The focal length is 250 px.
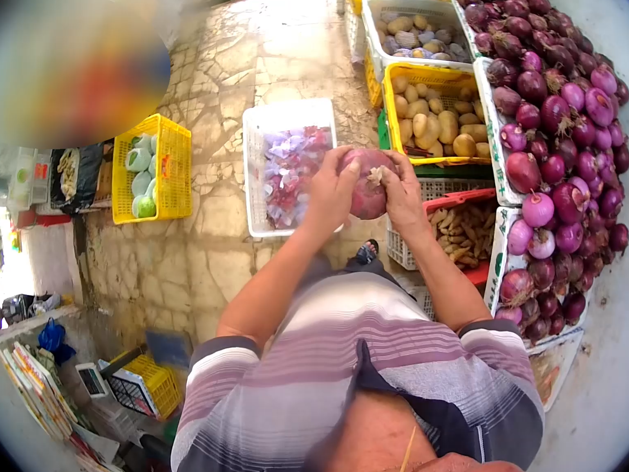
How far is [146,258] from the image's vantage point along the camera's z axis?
1.523m

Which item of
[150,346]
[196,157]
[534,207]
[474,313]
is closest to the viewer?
[474,313]

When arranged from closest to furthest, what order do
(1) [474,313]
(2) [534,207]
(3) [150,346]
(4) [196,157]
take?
(1) [474,313] → (2) [534,207] → (4) [196,157] → (3) [150,346]

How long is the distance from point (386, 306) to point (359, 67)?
1.446 m

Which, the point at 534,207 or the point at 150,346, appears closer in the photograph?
the point at 534,207

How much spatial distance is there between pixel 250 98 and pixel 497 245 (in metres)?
1.472

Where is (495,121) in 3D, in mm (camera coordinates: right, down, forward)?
(484, -300, 489)

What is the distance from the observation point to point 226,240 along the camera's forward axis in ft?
4.664

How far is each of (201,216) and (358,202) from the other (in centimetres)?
128.6

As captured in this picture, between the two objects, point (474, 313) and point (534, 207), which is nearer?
point (474, 313)

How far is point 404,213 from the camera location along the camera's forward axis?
0.358 meters

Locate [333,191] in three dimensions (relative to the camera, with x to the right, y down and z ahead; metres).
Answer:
(0.028, -0.064, 0.354)

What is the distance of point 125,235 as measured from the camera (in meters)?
1.492

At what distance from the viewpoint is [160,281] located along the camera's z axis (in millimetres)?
1530

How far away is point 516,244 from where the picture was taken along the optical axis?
1.546 feet

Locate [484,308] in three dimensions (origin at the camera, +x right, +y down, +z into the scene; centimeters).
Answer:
(30.0, 13.2, 35.7)

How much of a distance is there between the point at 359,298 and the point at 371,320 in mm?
57

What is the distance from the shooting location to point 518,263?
534 millimetres

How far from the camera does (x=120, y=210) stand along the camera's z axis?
1.137 metres

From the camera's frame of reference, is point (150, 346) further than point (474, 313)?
Yes

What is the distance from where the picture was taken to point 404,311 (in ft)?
1.150

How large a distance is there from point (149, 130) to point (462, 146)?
169.7 centimetres

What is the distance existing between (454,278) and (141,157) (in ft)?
5.334
